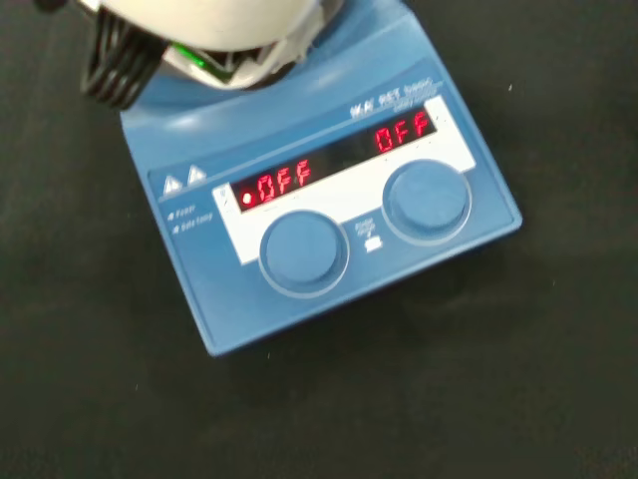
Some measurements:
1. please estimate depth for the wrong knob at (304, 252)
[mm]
273 mm.
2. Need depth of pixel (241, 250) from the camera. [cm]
28.3 cm.
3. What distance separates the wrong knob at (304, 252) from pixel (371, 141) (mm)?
64 mm.
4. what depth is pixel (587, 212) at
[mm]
315 mm.
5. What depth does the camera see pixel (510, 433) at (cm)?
26.9 cm.
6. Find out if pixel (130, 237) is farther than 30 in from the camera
No.
